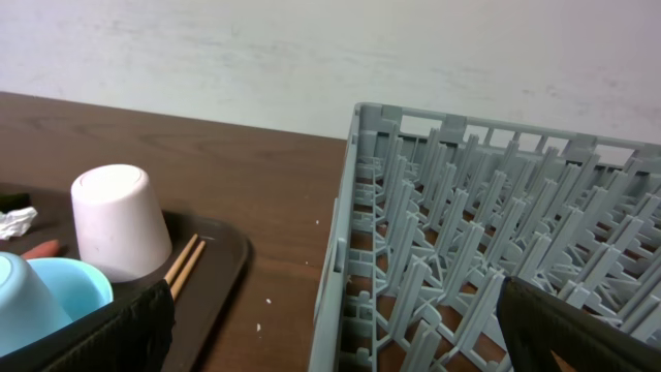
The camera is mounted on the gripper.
Operator: Left or right of the claw is the small light-blue bowl at 76,283?
Options: left | right
Robot: left
Operator: Left or right of the claw is the shallow black rectangular tray at 214,275?
Options: right | left
Robot: left
Operator: Left or right of the claw is the white cup at 125,244?
Options: left | right
Robot: left
Operator: How far must the end effector move forward until its tips are level with the small light-blue bowl at 76,283?
Options: 7.2 centimeters | 11.7 centimeters
Robot: 11.7 centimeters
Operator: how far forward must the claw go to be level with the shallow black rectangular tray at 214,275
Options: 10.1 centimeters | 17.4 centimeters
Robot: 17.4 centimeters
Operator: What forward distance along the approach axis separates the fingertips from the white cup at 125,244?
Options: 15.8 centimeters | 9.1 centimeters
Robot: 15.8 centimeters
